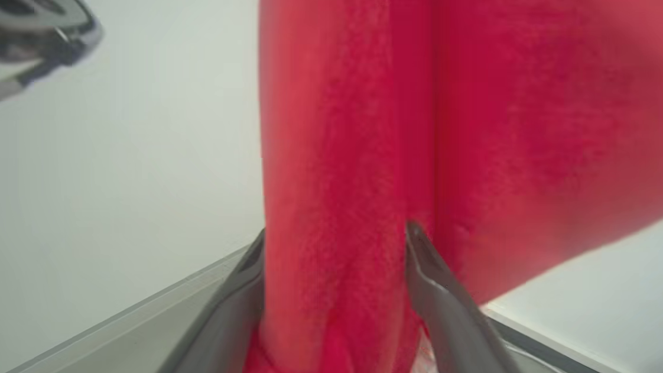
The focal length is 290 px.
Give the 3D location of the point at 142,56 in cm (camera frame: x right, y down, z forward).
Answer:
(-36.0, -24.8, 57.1)

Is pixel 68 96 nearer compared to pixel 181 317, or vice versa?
pixel 68 96

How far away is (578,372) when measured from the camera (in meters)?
0.546

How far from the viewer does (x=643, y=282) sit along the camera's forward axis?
1.443 feet

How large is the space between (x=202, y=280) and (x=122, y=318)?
0.643 feet

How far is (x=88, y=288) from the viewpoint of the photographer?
1.938 feet

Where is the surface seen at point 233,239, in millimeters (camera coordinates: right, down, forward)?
(-283, 153, 836)

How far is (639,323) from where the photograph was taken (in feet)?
1.503

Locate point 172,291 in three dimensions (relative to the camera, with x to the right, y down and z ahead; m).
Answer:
(-0.411, 0.270, 0.741)

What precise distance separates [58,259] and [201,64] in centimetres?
48.2

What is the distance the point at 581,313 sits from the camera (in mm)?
521

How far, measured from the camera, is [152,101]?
60.2cm

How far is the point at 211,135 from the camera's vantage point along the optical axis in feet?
2.337

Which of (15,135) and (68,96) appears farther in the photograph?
(68,96)

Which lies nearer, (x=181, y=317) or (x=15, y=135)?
(x=15, y=135)

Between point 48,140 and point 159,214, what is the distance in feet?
0.793

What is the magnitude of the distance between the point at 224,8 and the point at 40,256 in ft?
2.041

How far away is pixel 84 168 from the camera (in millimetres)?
540

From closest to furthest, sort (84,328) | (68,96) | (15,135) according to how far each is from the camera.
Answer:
(15,135) < (68,96) < (84,328)

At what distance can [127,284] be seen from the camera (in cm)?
65.0

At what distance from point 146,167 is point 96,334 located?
1.282ft

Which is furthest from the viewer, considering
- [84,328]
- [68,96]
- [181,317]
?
[181,317]

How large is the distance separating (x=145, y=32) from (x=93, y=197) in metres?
0.331
